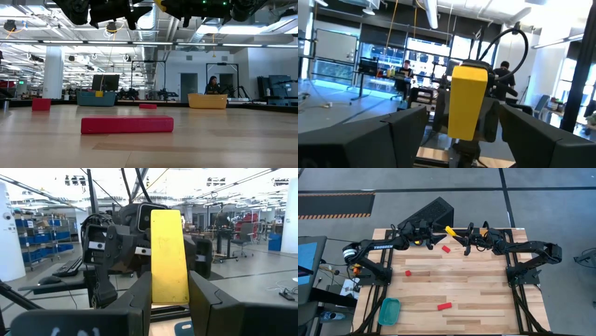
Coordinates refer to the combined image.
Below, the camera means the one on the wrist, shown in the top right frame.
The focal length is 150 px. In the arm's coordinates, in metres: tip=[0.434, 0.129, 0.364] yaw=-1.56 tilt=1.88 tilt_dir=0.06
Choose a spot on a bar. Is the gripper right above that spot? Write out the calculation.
Bar: at (466, 100)
Going straight down, the gripper lands at: (462, 111)
Offset right in the picture ≈ 0.003 m
Offset up in the picture ≈ 0.005 m
Picture right, in the arm's axes = (cos(yaw), sin(yaw)) = (cos(-1.56), sin(-1.56)) = (0.011, -1.000)
Picture up, in the arm's axes = (-sin(yaw), cos(yaw)) = (1.000, 0.011)
Move = offset right × picture right + offset up × picture up = 0.003 × (0.011, -1.000) + 0.005 × (1.000, 0.011) = (0.005, -0.003) m
New position = tip + move = (0.434, 0.129) + (0.005, -0.003) = (0.439, 0.126) m
Distance to move = √(0.005² + (-0.003)²) = 0.006 m
Lined up (within 0.02 m)? 0.006 < 0.02, so yes
